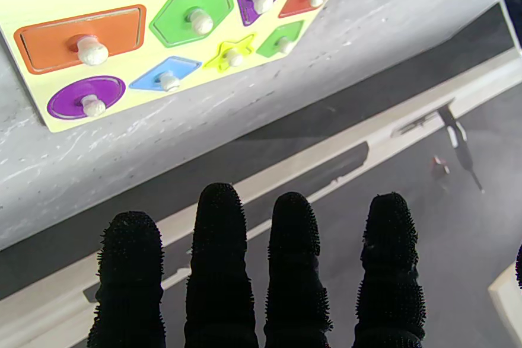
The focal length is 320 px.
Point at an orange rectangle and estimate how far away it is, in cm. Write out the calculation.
Location: (47, 40)
Edges: (20, 52), (144, 26)
Size in the image = √((144 − 20)² + (52 − 26)²) = 127 px
Real size ≈ 5.9 cm
Distance = focal length × real size ÷ size in the image = 320 × 5.9 ÷ 127 = 14.9 cm
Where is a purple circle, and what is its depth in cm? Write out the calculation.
Location: (102, 86)
Edges: (49, 112), (123, 81)
Size in the image = √((123 − 49)² + (112 − 81)²) = 80 px
Real size ≈ 4.8 cm
Distance = focal length × real size ÷ size in the image = 320 × 4.8 ÷ 80 = 19.2 cm
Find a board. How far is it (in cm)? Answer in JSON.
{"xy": [115, 47], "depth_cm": 17.9}
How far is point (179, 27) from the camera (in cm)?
19.4
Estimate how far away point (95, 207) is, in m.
0.476
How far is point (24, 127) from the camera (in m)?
0.210
